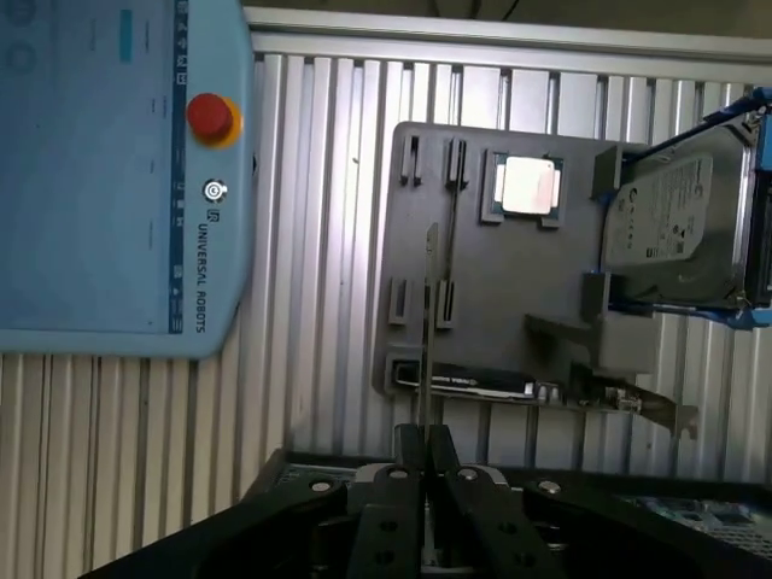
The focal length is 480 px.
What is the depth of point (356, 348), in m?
0.385
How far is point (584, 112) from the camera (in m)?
0.383
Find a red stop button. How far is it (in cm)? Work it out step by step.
Position in the image: (210, 117)
Opposite edges: (190, 128), (228, 106)
Size in pixels = √((228 - 190)² + (128 - 106)²) = 44 px
Physical size ≈ 2.9 cm
Depth = focal length · physical size / size in pixels = 480 · 2.9 / 44 = 31.6 cm
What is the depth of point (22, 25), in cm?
34.4
